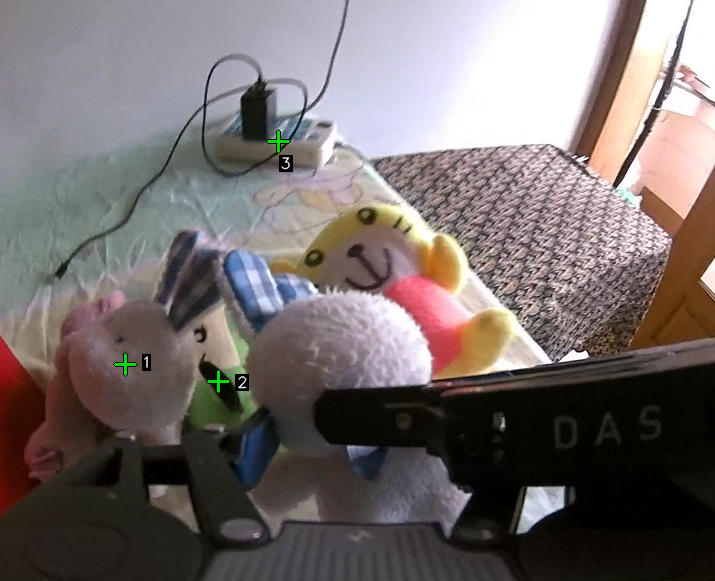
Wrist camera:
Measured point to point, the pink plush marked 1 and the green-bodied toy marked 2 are 5.2cm apart.
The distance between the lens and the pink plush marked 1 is 17.6cm.
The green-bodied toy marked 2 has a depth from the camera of 20.7cm.
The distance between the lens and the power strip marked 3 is 50.5cm.
